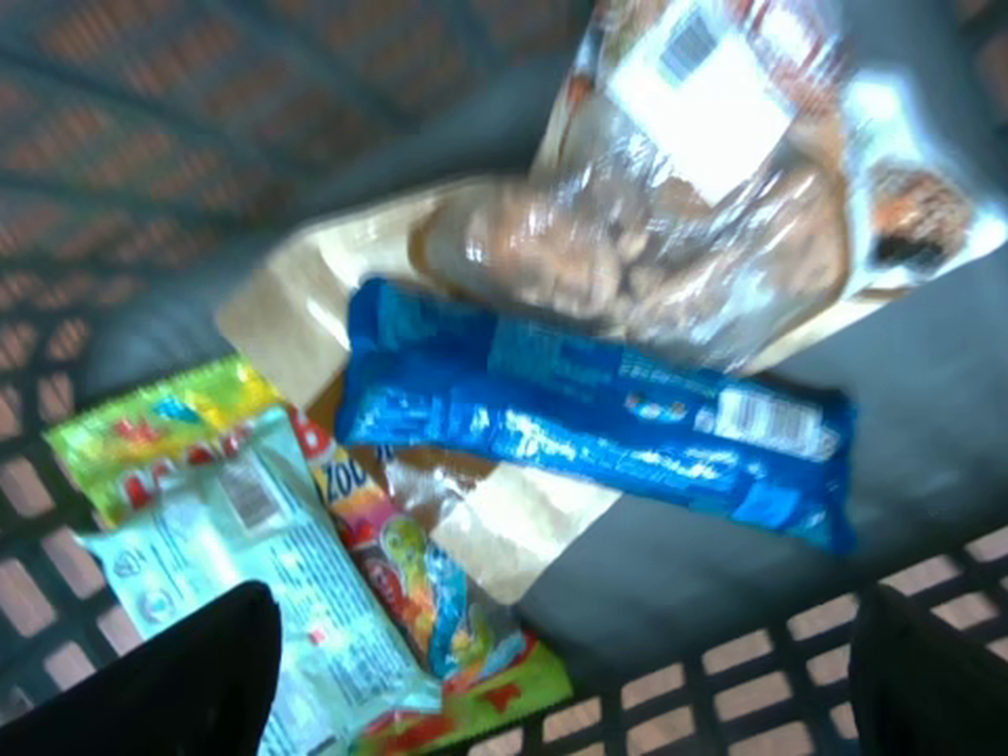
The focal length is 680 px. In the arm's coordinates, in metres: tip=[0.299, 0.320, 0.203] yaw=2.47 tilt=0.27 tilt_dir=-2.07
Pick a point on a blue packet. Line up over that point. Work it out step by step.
Blue packet: pixel (496, 387)
Where the gripper would land: (573, 402)
Offset right in the image ≈ -0.027 m
Offset up in the image ≈ 0.004 m
Image right, in the arm's axes = (cos(yaw), sin(yaw)) = (cos(2.47), sin(2.47)) = (-0.783, 0.622)
Image up, in the arm's axes = (-sin(yaw), cos(yaw)) = (-0.622, -0.783)
Move = offset right × image right + offset up × image up = -0.027 × (-0.783, 0.622) + 0.004 × (-0.622, -0.783) = (0.019, -0.020) m
Goal = tip + move = (0.299, 0.320) + (0.019, -0.020) = (0.318, 0.300) m
Distance to move = √(0.019² + (-0.020)²) = 0.028 m
Lined up to begin with (within 0.02 m)? 0.028 ≥ 0.02, so no
